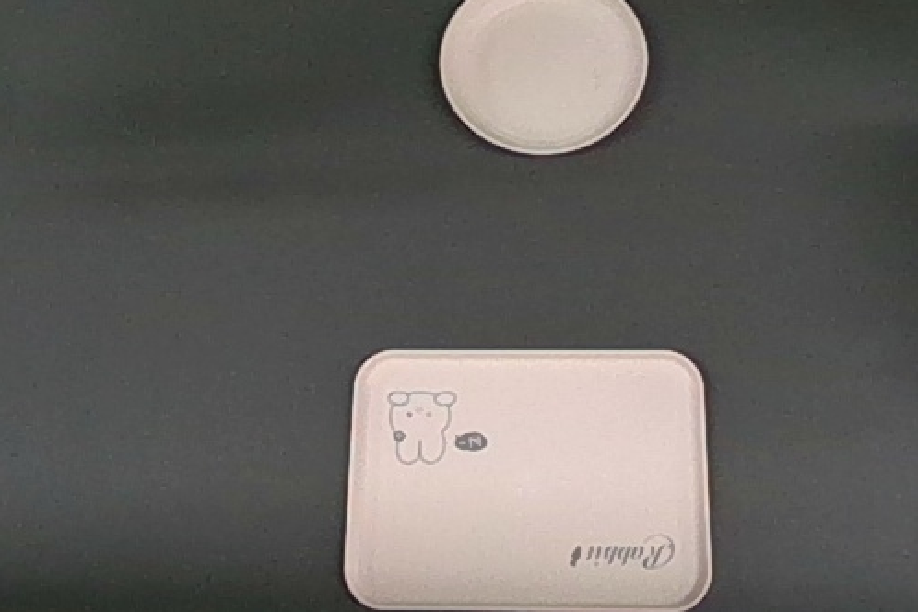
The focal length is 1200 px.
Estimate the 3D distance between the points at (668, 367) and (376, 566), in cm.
30.1
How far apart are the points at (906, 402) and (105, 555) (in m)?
0.69
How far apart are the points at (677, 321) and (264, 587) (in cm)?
42.0
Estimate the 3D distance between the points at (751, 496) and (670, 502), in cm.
6.9
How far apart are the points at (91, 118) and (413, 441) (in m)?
0.45
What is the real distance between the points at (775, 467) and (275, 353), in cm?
44.8
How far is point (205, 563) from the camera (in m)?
1.01
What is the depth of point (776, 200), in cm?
110.5
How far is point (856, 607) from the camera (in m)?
0.98
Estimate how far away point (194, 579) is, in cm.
100.9
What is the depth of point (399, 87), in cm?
116.4
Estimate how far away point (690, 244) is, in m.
1.09
